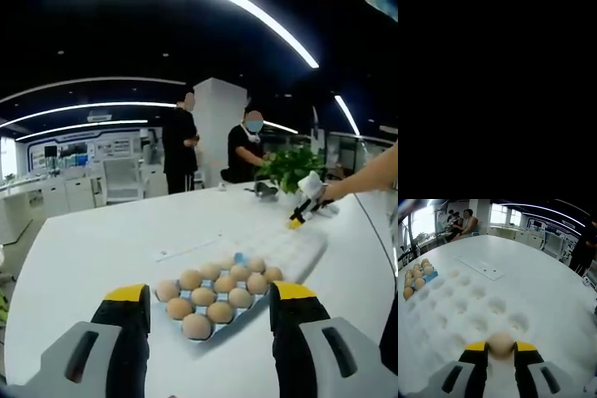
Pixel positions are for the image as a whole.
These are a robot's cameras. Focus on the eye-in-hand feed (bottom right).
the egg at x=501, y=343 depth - 10 centimeters.
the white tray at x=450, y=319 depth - 14 centimeters.
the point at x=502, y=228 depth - 224 centimeters.
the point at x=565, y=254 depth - 142 centimeters.
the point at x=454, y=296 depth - 18 centimeters.
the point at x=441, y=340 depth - 11 centimeters.
